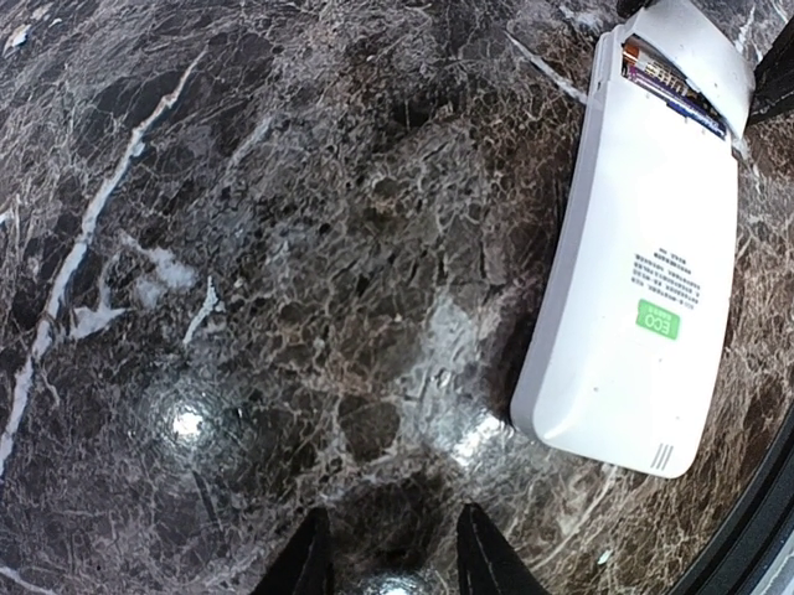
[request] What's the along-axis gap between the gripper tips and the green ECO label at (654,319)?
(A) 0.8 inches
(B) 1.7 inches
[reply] A
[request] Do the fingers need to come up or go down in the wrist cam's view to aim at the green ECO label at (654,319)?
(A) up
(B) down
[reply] A
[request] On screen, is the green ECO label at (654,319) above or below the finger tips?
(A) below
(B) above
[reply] B
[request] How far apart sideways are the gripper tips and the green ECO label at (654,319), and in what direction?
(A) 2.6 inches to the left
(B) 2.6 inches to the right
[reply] B
